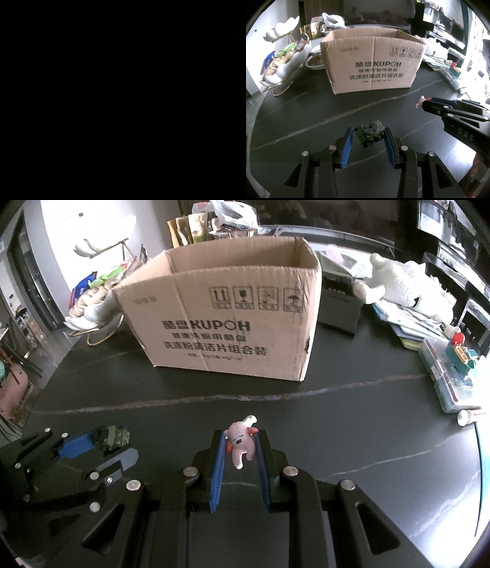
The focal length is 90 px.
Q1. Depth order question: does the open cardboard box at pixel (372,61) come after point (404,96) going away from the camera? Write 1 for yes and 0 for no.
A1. 0

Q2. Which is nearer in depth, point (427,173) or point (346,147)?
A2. The nearer one is point (427,173).

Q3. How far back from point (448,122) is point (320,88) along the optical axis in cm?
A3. Estimated 19.6 centimetres.

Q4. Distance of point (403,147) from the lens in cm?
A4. Roughly 7.4 centimetres from the viewpoint.

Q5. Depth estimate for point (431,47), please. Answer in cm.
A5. Around 35.1 centimetres.

